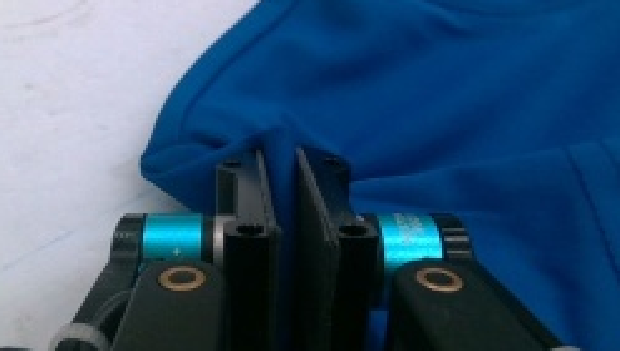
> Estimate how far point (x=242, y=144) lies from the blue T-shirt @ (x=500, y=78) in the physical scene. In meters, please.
0.063 meters
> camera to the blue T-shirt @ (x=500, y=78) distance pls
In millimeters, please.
131 millimeters
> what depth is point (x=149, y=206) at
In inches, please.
4.1 inches
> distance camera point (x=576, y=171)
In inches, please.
4.4 inches
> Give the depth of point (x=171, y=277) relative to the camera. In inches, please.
2.9 inches
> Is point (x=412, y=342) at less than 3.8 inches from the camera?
Yes
